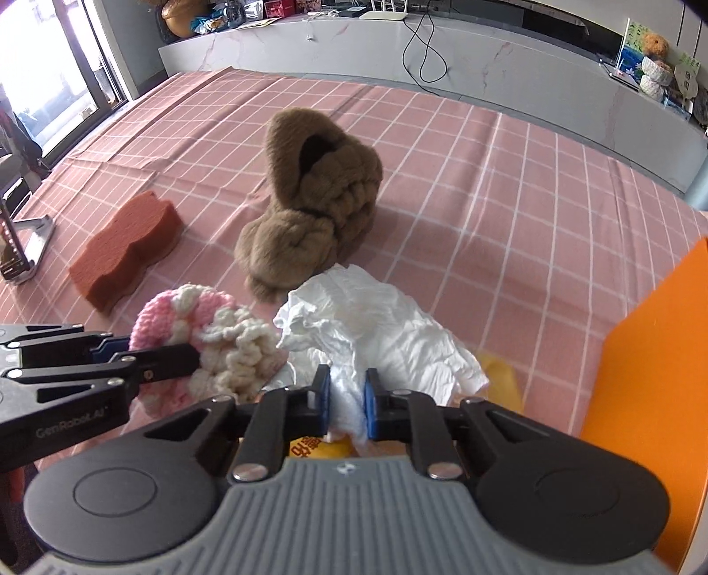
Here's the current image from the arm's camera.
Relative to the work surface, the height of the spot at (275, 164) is 3.3 inches.
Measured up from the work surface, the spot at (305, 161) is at 2.9 inches.
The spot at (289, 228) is 2.4 inches above the work surface.
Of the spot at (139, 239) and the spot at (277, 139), the spot at (139, 239) is lower.
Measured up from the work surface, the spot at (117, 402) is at 3.4 inches.
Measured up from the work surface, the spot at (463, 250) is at 0.0 inches.
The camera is 7.6 inches above the work surface.
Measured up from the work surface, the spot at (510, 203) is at 0.0 inches.
